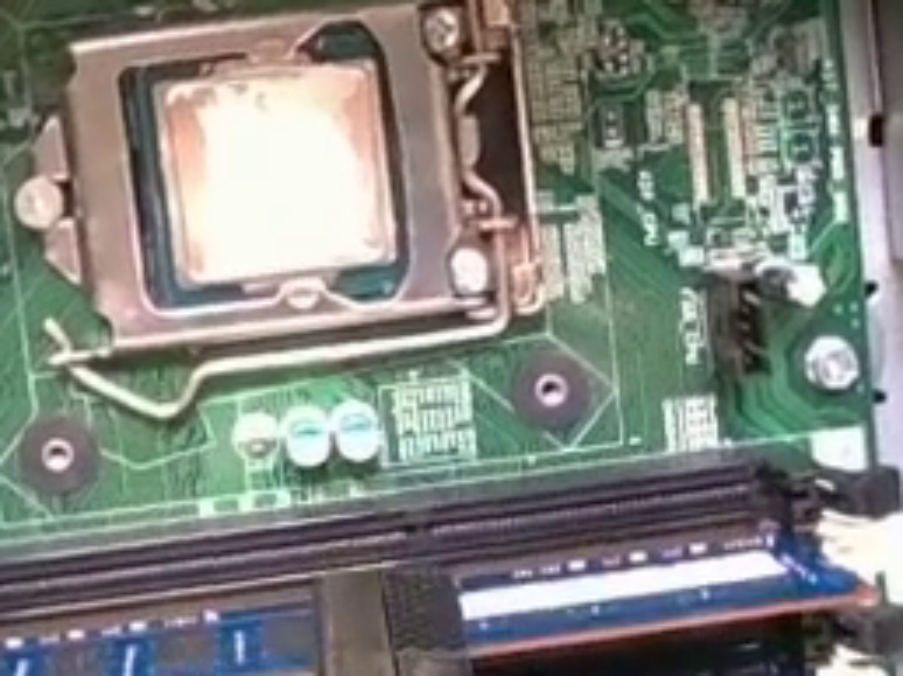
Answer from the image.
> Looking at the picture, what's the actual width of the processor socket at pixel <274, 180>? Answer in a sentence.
It measures about 5.1 centimetres.
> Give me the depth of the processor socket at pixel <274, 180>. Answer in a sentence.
Its depth is about 20.1 centimetres.
